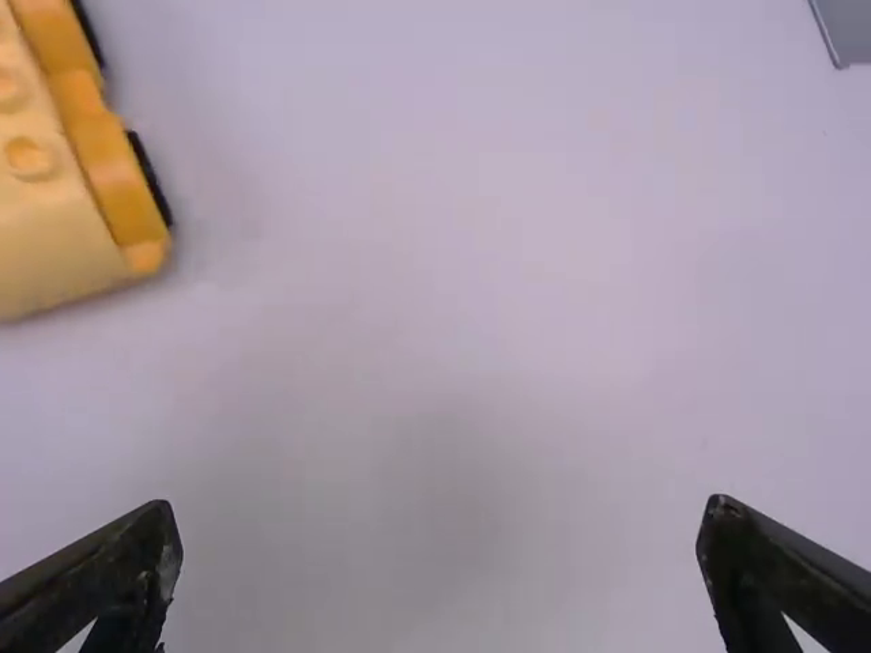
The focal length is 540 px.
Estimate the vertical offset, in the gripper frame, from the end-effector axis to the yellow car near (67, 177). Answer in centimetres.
up by 5.3

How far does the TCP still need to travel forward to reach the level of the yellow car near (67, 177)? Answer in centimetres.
4.8

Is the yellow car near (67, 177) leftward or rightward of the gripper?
left

